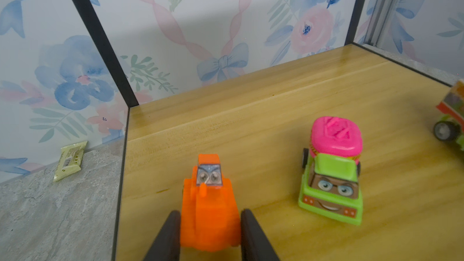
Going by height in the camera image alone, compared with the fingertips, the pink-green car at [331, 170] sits higher.
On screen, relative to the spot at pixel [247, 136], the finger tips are lower.
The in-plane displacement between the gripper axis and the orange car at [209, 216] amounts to 0.0 centimetres to the right and 1.4 centimetres up.
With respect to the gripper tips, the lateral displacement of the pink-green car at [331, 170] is 6.4 centimetres to the right.
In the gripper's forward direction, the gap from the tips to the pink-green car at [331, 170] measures 1.5 centimetres.
